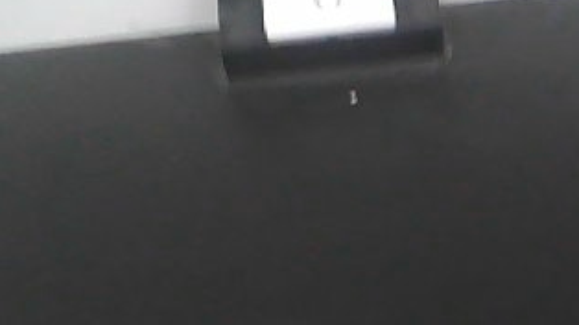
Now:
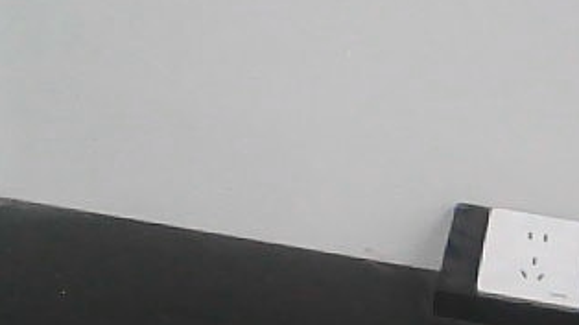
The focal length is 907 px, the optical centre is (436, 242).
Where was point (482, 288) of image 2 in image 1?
[274, 36]
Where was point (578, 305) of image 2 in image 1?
[391, 22]
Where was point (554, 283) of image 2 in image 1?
[355, 4]
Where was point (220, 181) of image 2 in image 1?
out of view
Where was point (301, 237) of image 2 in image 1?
[46, 35]
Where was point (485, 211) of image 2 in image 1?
out of view
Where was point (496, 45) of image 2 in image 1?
out of view
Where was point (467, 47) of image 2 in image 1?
out of view
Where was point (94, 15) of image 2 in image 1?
out of view
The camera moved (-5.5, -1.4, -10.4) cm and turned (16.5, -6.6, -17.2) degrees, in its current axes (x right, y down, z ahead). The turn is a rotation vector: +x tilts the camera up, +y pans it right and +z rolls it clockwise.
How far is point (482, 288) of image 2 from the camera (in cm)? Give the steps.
In image 1: (274, 36)
Lens distortion: small
Corrected for the turn = (274, 36) rotated by (-16.5, 6.6, 17.2) degrees = (409, 276)
Shift in x = 409 - 482 = -73 px
Pixels from centre = 409 - 436 = -27 px
Depth = (focal length * move right - pixels from centre * move ahead) / shift = (907 * (-5.5) - (-27) * (-10.4)) / (-73) = (-4988.5 - 280.8) / (-73) = -5269.3 / (-73) = 72.2 cm
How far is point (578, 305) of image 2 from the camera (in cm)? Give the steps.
In image 1: (391, 22)
Lens distortion: small
Corrected for the turn = (391, 22) rotated by (-16.5, 6.6, 17.2) degrees = (522, 296)
Shift in x = 522 - 578 = -56 px
Pixels from centre = 522 - 436 = 86 px
Depth = (focal length * move right - pixels from centre * move ahead) / shift = (907 * (-5.5) - 86 * (-10.4)) / (-56) = (-4988.5 - (-894.4)) / (-56) = -4094.1 / (-56) = 73.1 cm
